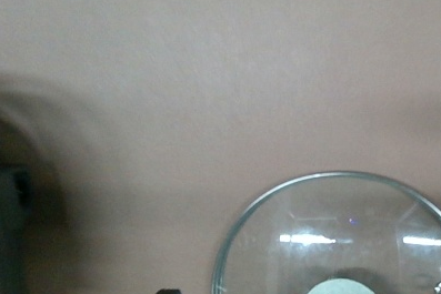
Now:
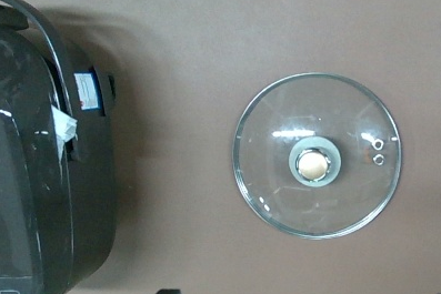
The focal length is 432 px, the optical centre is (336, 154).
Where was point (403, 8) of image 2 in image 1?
out of view
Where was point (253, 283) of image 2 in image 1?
out of view
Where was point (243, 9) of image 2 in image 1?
[229, 68]
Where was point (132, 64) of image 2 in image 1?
[60, 152]
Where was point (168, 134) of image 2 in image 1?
[115, 257]
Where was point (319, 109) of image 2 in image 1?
[349, 225]
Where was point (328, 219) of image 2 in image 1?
out of view
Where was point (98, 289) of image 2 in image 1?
out of view
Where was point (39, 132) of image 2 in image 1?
out of view
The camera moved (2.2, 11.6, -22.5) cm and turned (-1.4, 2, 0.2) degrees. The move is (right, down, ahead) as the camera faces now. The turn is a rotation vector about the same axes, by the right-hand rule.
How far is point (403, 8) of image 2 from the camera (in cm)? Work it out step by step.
In image 1: out of view, so can't triangulate
Estimated depth ≈ 57.7 cm
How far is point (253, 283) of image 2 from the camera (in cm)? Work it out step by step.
In image 1: out of view, so can't triangulate
Estimated depth ≈ 65.7 cm
